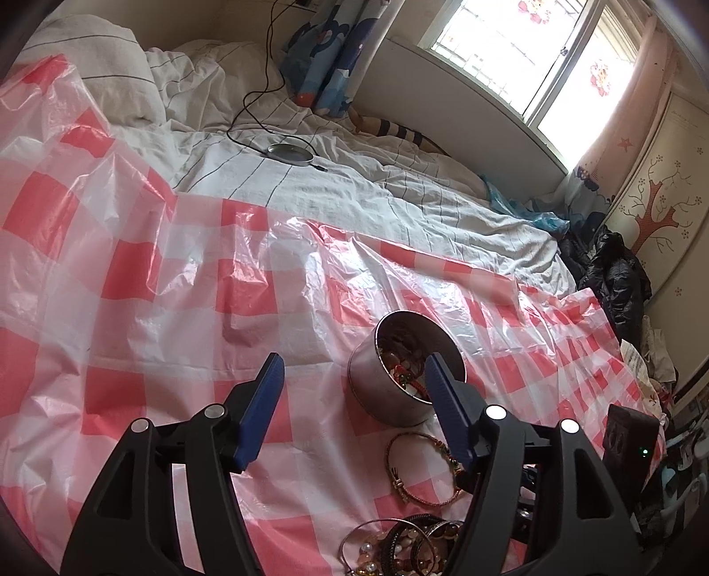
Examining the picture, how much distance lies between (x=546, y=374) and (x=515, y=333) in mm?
91

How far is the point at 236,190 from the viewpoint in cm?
35.0

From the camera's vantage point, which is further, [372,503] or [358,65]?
[358,65]

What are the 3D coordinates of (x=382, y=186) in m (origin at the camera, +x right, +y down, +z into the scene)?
(0.075, -0.253, 0.646)

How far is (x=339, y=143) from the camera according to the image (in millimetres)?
670

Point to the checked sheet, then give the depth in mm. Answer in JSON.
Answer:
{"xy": [177, 310], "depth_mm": 180}

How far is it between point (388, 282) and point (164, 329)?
263 mm

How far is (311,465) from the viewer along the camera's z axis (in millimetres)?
159

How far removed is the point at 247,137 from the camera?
1.672 ft

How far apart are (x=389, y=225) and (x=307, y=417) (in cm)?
35.7

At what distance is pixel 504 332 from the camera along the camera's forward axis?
0.391 metres

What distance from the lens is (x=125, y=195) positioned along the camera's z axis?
0.562ft

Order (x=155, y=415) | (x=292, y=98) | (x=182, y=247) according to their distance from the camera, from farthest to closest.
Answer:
(x=292, y=98) → (x=182, y=247) → (x=155, y=415)

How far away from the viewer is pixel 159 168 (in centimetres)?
26.5

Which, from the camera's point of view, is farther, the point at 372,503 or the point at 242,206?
the point at 242,206

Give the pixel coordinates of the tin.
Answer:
(399, 377)

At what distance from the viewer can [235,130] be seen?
0.521 meters

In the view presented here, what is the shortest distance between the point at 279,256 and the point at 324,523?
0.244 meters

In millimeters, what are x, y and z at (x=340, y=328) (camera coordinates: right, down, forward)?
(-11, 38, 258)
